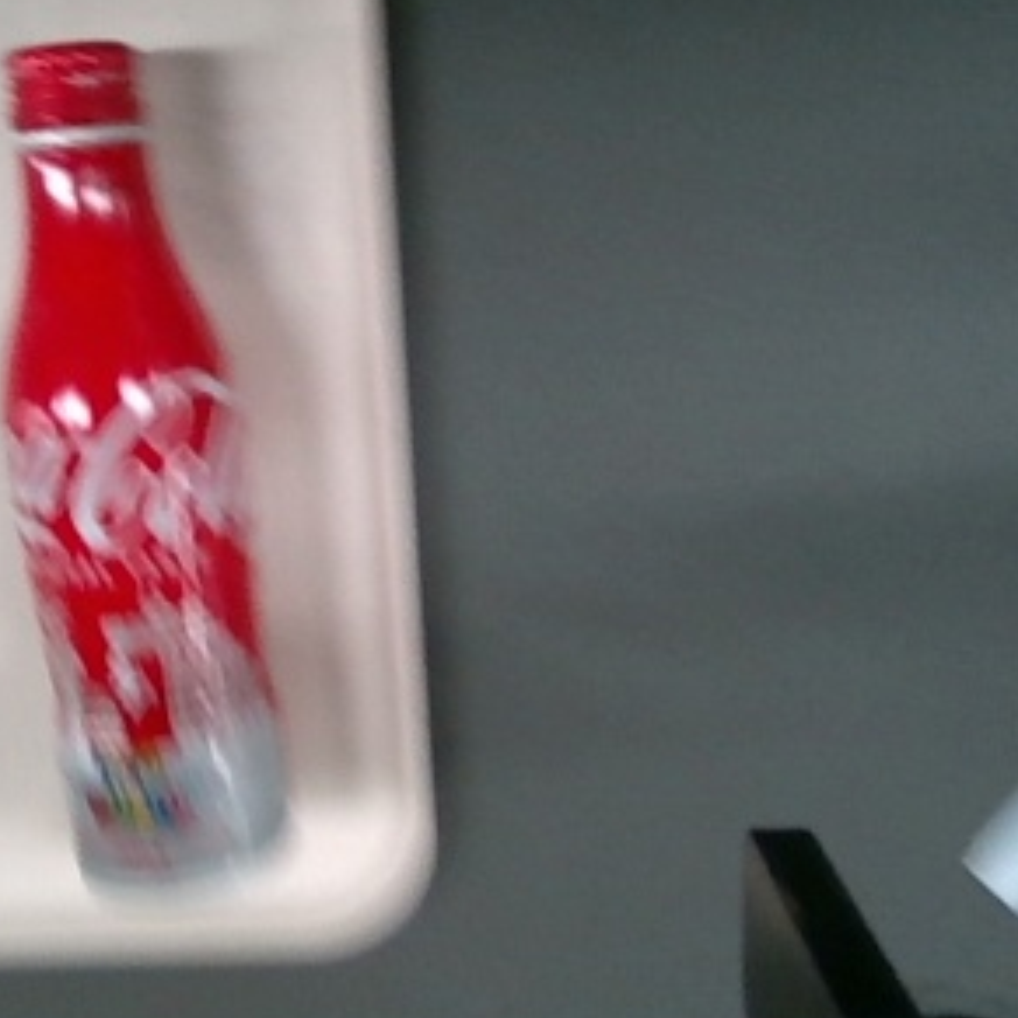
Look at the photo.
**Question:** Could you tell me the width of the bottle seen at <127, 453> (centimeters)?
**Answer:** Approx. 5.1 cm

